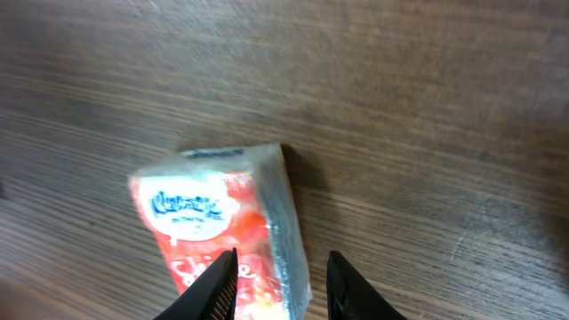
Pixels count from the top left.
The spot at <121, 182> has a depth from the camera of 14.5 centimeters.
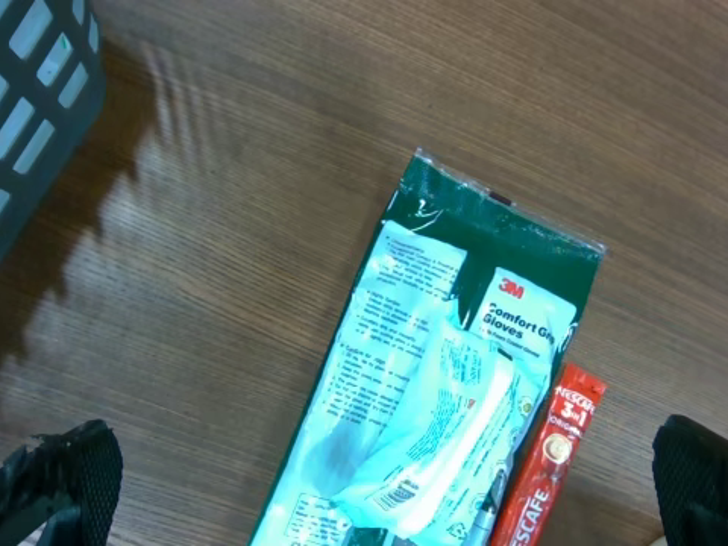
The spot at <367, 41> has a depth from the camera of 31.8 centimeters.
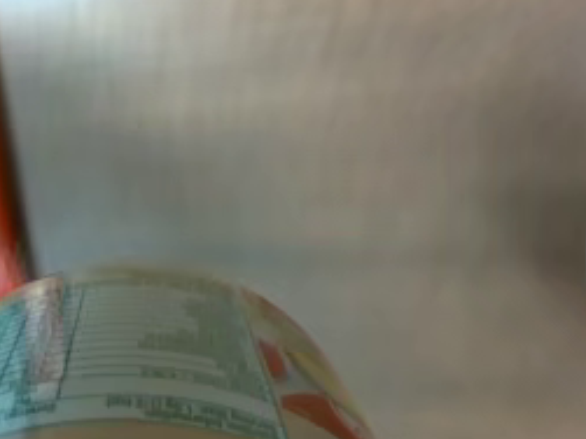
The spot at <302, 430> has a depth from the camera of 7.8 centimeters.
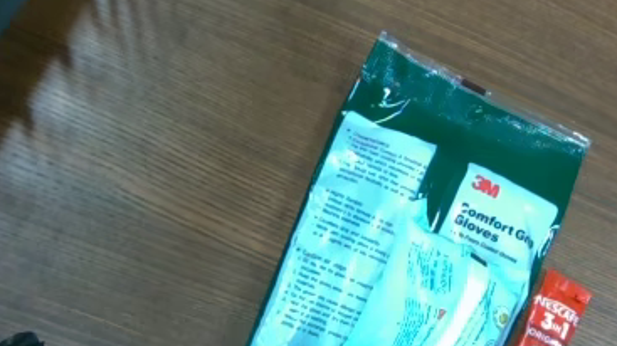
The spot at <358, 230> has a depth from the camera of 27.8 centimeters.
